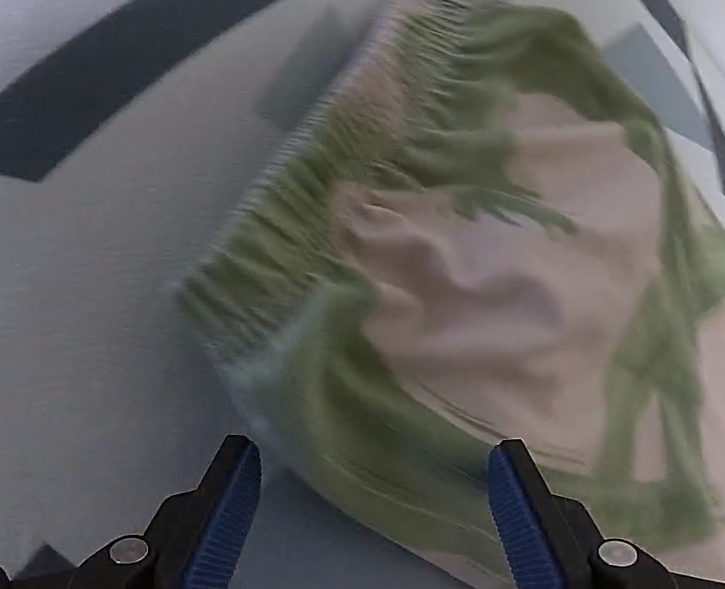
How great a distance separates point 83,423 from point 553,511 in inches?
3.97

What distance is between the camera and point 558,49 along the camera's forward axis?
0.187 metres

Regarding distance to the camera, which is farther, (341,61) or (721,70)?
(721,70)

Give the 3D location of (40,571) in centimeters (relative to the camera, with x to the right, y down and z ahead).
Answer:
(-7.4, 6.2, 9.2)

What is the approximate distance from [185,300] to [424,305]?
0.062 metres

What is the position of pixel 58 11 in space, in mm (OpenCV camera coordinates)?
(-92, -86, 126)

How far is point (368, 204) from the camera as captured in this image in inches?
5.66

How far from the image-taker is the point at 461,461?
0.437 ft

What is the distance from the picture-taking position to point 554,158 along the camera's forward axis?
17.7 cm

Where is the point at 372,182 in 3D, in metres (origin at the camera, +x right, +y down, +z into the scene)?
(0.003, -0.031, 0.147)

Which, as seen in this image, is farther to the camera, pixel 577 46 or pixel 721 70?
pixel 721 70

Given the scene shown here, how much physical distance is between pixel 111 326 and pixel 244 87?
80 mm

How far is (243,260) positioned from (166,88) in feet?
0.194

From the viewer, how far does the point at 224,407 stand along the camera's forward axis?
0.405 ft

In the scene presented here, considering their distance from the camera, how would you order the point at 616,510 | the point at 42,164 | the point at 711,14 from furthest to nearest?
the point at 711,14, the point at 616,510, the point at 42,164

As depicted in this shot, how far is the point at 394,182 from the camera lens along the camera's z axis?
0.150 m

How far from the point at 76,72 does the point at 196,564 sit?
0.129 meters

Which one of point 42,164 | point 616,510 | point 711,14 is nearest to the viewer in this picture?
point 42,164

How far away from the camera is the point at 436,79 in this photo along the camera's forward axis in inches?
6.55

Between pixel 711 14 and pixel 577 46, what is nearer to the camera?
pixel 577 46

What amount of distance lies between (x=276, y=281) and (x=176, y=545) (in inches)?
2.69

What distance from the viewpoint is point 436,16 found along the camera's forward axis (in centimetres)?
17.6

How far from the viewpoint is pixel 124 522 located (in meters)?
0.105
